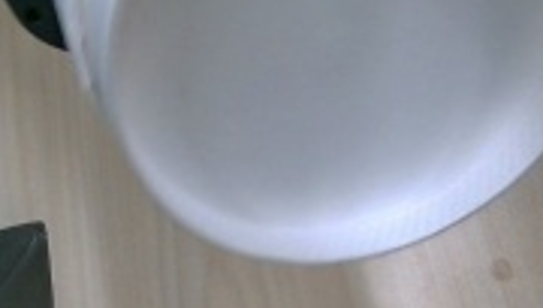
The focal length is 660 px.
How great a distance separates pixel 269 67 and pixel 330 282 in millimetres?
125

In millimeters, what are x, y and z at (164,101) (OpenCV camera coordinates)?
(-12, -6, 71)

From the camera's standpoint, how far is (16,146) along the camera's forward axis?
222 mm

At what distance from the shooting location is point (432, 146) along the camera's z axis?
84 mm

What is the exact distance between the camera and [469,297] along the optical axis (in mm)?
181

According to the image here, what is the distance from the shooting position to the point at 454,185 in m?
0.086

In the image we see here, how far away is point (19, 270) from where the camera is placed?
0.262 ft

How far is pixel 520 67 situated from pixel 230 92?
0.035 meters

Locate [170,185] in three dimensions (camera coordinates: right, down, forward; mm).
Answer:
(-12, 4, 75)

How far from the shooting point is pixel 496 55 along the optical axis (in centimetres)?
7.9

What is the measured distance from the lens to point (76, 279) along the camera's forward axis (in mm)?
198

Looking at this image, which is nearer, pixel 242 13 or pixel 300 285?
pixel 242 13

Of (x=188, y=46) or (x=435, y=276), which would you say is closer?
(x=188, y=46)

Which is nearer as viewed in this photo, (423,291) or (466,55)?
(466,55)

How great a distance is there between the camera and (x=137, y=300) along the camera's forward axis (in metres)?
0.192

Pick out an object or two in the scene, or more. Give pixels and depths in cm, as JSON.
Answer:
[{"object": "cup", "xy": [357, 37], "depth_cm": 7.4}]

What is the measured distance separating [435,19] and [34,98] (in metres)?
0.186
